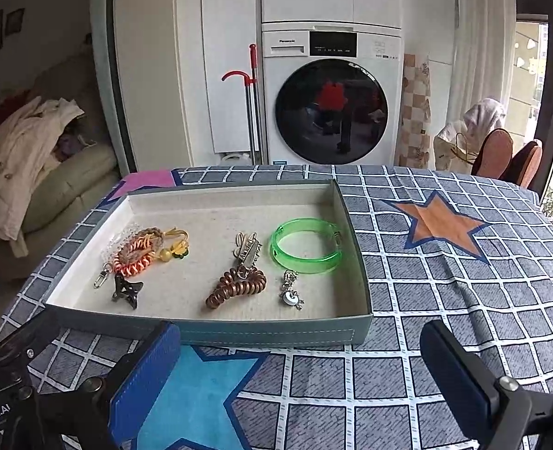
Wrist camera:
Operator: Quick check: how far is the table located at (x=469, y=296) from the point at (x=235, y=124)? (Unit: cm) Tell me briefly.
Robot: Roughly 124.6 centimeters.
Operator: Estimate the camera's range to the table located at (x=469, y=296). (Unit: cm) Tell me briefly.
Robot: About 20.9 centimeters from the camera.
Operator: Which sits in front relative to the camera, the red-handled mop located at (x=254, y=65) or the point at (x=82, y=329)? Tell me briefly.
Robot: Closer: the point at (x=82, y=329)
